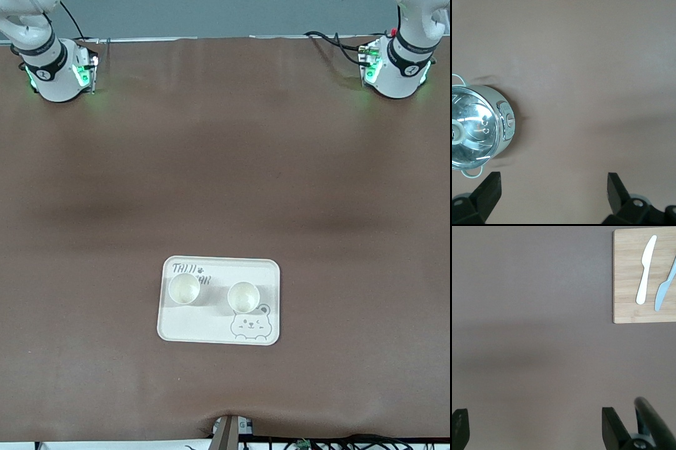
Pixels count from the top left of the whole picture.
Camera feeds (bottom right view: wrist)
Operator: What distance separates the point at (x=571, y=250) from the camera? Round it.
Robot: 58 centimeters
Operator: What is the Euclidean distance between the point at (x=631, y=352) and the point at (x=623, y=310)? Round it.
Robot: 12 centimeters
Operator: From the camera, how far is the point at (x=623, y=310)? Round it.
Robot: 60 centimeters
Operator: please estimate depth for the point at (x=561, y=268)
Round it.
Robot: 59 centimeters
Operator: Is the point at (x=653, y=263) less than 100 centimeters from the camera?
Robot: Yep
